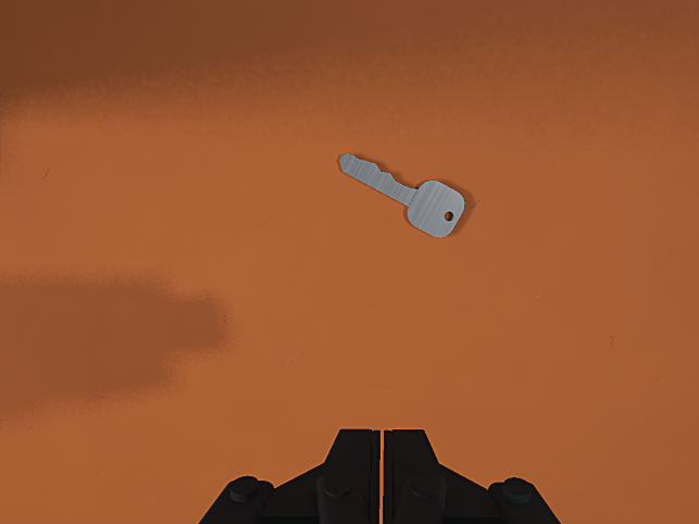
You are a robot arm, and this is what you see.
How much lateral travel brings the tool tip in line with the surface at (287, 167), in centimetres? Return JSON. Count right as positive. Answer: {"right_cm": -3.8}
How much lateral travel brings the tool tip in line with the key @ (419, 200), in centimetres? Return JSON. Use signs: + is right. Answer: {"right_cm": 1.5}
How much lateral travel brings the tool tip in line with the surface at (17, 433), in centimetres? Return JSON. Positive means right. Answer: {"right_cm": -16.9}
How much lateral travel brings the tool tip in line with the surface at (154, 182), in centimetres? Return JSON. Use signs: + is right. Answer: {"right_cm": -9.2}
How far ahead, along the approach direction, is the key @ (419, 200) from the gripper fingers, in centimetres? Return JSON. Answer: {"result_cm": 12.3}
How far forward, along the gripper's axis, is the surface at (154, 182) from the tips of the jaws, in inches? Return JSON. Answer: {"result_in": 4.9}
